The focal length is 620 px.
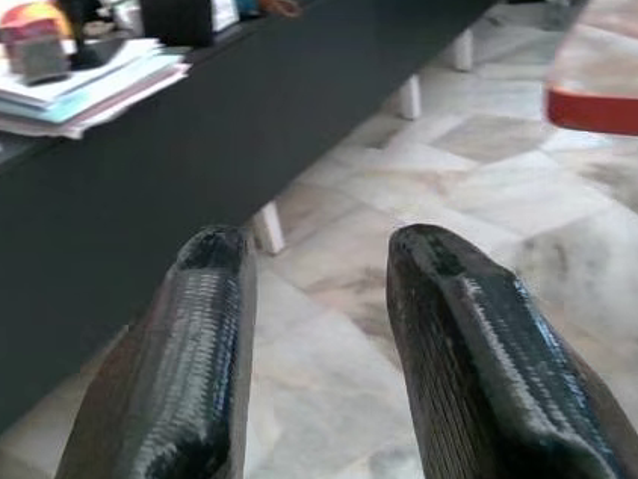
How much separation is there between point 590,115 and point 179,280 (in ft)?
0.85

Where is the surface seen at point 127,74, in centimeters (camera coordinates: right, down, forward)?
(-26.5, -22.8, 82.3)

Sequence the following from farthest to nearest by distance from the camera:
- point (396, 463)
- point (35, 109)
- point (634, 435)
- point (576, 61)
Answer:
point (396, 463) → point (35, 109) → point (576, 61) → point (634, 435)

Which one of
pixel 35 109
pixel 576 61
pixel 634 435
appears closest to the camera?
pixel 634 435

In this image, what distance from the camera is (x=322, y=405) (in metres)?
1.06

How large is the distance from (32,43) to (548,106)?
736 millimetres

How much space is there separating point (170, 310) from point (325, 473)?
3.145 feet

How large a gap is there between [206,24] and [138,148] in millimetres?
237

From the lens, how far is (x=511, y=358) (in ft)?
0.21

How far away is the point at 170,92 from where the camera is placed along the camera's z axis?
90.7cm

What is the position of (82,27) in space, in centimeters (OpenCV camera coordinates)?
(-44.0, -39.3, 109.1)

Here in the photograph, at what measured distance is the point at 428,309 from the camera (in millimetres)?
76

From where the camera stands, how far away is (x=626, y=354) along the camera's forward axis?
104.3cm

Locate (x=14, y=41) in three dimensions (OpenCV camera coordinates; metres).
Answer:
(-0.425, -0.276, 0.812)

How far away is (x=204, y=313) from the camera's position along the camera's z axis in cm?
6.6

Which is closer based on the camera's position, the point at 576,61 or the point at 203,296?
the point at 203,296

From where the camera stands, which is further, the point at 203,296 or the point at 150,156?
the point at 150,156

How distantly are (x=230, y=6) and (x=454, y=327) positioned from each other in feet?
3.43

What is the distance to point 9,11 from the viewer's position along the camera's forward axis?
3.314 feet

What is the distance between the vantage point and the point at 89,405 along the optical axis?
63 mm

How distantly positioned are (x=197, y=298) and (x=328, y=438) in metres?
0.99

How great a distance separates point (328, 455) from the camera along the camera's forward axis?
0.98m

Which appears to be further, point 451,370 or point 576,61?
point 576,61
